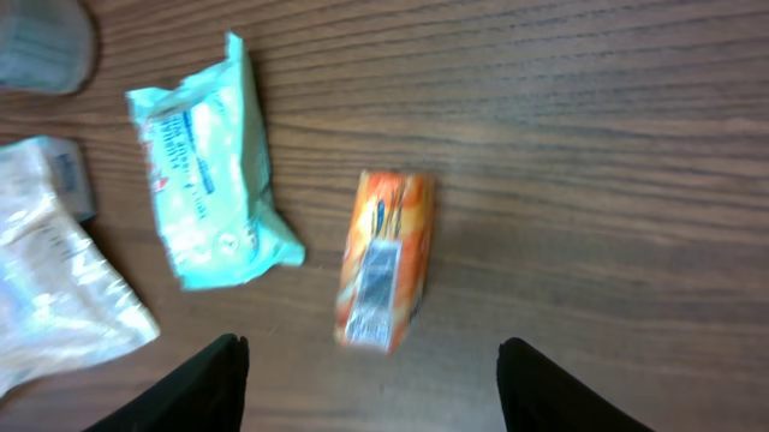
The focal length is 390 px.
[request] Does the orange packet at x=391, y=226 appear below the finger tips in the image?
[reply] No.
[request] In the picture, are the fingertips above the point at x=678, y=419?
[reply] Yes.
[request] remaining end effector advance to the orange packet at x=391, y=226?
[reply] 6.5 centimeters.
